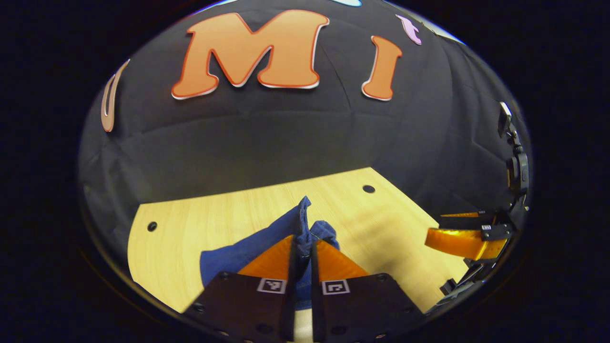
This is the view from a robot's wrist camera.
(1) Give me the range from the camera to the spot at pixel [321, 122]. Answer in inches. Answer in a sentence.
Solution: The z-distance from the camera to the spot at pixel [321, 122] is 18 in.
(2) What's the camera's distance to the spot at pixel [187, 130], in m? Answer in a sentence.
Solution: The z-distance from the camera to the spot at pixel [187, 130] is 0.30 m.
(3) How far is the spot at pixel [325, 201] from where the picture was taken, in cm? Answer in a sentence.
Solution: Seen from the camera, the spot at pixel [325, 201] lies at a depth of 53 cm.
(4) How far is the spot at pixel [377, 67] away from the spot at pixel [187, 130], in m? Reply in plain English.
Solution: Straight-line distance, the spot at pixel [377, 67] to the spot at pixel [187, 130]: 0.64 m.
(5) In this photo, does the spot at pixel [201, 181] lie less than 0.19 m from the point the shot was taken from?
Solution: no
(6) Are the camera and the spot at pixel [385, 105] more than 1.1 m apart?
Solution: no
